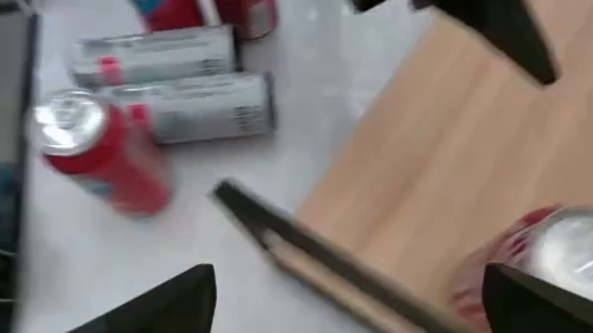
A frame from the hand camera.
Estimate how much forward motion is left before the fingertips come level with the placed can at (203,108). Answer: 269 mm
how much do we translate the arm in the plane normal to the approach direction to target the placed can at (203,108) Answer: left by 106 mm, then up by 23 mm
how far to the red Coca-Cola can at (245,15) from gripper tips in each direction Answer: left by 78 mm, then up by 105 mm, then forward by 348 mm
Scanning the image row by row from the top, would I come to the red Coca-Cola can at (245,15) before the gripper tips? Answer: yes
